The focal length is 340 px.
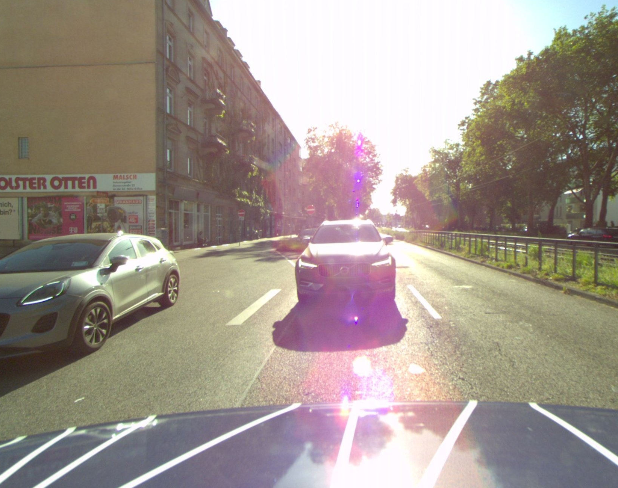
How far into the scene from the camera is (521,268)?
953 cm

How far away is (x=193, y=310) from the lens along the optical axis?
757cm

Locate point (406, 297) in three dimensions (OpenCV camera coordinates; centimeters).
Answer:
(221, 119, 741)

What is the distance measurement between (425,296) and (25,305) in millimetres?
6470

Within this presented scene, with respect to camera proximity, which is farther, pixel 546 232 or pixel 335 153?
pixel 335 153

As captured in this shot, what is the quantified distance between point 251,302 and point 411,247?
1662cm

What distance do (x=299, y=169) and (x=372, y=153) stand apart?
1602 centimetres

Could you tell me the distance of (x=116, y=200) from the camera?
2159 centimetres

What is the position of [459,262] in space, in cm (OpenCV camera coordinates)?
(617, 76, 1315)

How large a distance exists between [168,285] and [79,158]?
19049 millimetres

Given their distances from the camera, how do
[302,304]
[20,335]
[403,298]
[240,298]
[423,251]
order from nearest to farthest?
[20,335] < [302,304] < [403,298] < [240,298] < [423,251]

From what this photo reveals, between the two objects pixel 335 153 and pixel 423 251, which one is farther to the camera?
pixel 335 153

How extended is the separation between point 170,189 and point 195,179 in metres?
3.49

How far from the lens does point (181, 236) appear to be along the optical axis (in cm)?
2438

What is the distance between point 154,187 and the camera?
69.3ft

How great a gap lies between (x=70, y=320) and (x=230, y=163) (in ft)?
95.2

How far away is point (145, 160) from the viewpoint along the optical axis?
69.5 feet

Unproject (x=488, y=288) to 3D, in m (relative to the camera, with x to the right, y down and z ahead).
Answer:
(4.46, 1.09, 7.92)

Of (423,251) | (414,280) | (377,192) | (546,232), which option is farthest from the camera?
(377,192)

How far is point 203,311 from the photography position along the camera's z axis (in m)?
7.46

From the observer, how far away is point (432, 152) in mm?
64861

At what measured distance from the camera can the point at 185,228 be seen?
2568cm

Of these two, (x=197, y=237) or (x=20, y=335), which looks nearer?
(x=20, y=335)
